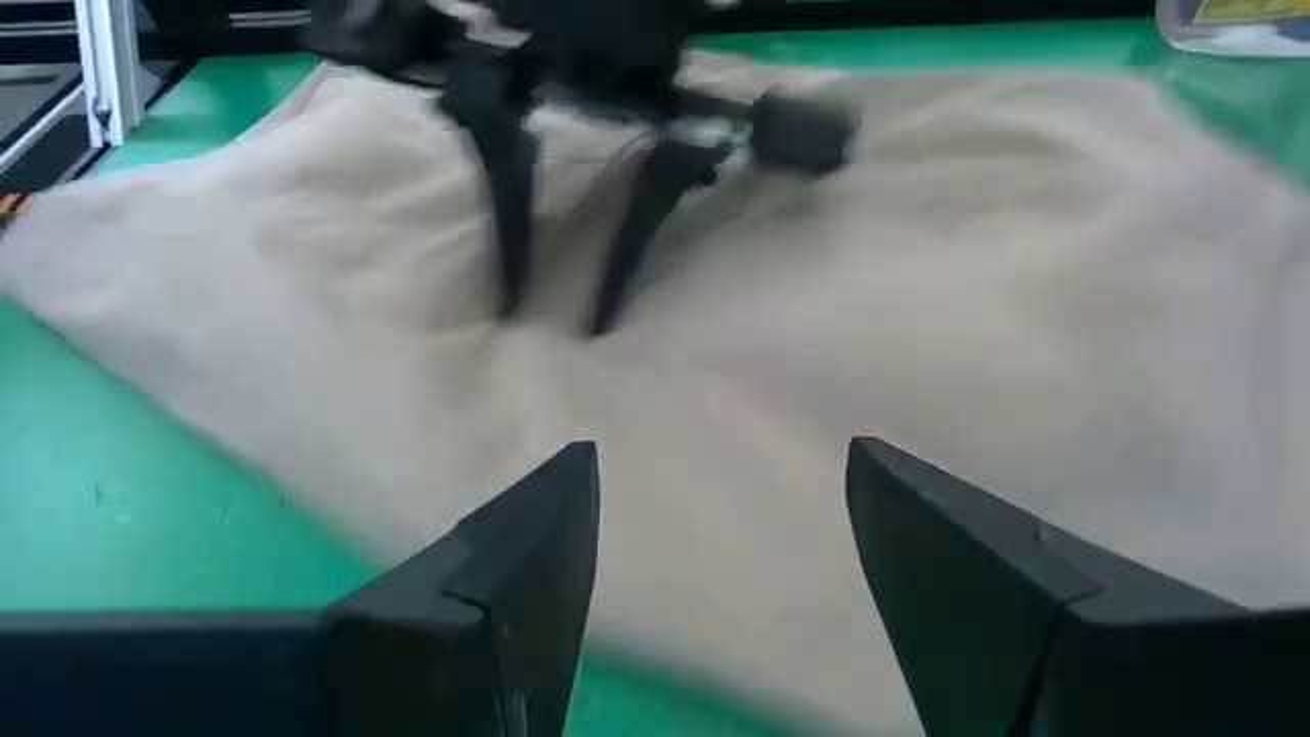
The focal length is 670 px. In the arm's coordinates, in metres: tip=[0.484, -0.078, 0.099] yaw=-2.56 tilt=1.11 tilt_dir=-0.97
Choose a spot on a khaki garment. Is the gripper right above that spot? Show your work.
Khaki garment: at (1016, 304)
Spot straight below the gripper: (714, 685)
Error right in the picture: about 0.122 m
Error up in the picture: about 0.129 m
Picture right, in the arm's axes = (cos(yaw), sin(yaw)) = (cos(-2.56), sin(-2.56)) = (-0.836, -0.549)
Picture up, in the arm's axes = (-sin(yaw), cos(yaw)) = (0.549, -0.836)
Move = error right * picture right + error up * picture up = 0.122 * (-0.836, -0.549) + 0.129 * (0.549, -0.836) = (-0.031, -0.175) m
Goal = tip + move = (0.484, -0.078) + (-0.031, -0.175) = (0.453, -0.253) m
Length of the move = sqrt((-0.031)^2 + (-0.175)^2) = 0.178 m
Lined up (within 0.02 m)? 0.178 >= 0.02, so no
